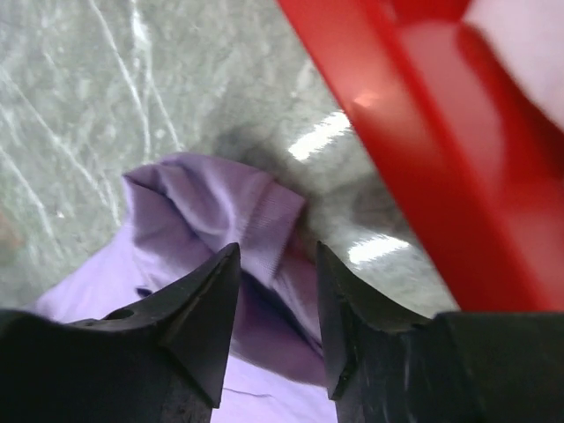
<question>Where would you grab the lavender cloth at <192, 204>, its right or left side, to pull it in toward the middle of the image?</question>
<answer>right</answer>
<question>In a list sorted by increasing x-coordinate, would an object exactly at the image centre come after or before the red tray at <469, 159>?</question>
<answer>before</answer>
